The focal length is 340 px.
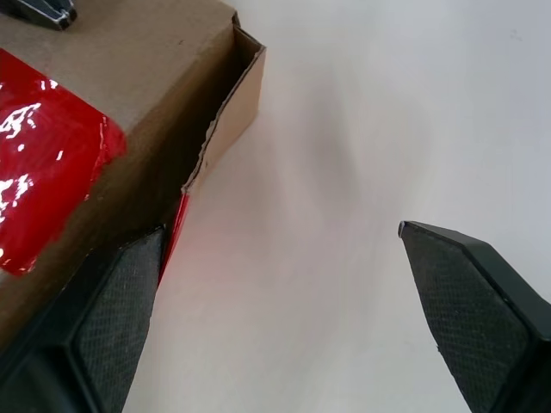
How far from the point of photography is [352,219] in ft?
0.451

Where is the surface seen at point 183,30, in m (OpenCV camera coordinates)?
(-0.025, -0.051, 0.097)

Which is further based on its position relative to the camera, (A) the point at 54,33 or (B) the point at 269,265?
(B) the point at 269,265

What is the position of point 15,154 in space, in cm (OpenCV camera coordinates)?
(-5.4, -1.1, 7.0)

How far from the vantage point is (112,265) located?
0.067 meters

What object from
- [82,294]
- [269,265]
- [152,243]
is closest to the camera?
[82,294]

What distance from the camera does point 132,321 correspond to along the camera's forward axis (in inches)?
2.90

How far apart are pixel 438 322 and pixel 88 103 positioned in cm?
10.1

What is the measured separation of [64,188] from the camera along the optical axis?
7.4 centimetres

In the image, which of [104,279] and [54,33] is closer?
[104,279]

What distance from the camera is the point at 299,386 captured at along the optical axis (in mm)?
119

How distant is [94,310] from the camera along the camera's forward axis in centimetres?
5.9

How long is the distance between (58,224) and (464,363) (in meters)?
0.094

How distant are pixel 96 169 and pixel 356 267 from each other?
97 mm

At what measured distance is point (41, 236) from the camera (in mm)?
72

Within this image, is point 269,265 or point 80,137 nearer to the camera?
point 80,137

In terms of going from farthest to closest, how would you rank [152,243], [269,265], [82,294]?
[269,265] > [152,243] > [82,294]

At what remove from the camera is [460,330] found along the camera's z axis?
0.073 m

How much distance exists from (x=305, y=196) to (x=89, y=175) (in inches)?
3.34

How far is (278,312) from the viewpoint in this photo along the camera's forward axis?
0.126m

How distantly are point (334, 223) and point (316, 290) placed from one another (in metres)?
0.028

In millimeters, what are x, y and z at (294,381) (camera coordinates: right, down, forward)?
(8, 62, 120)
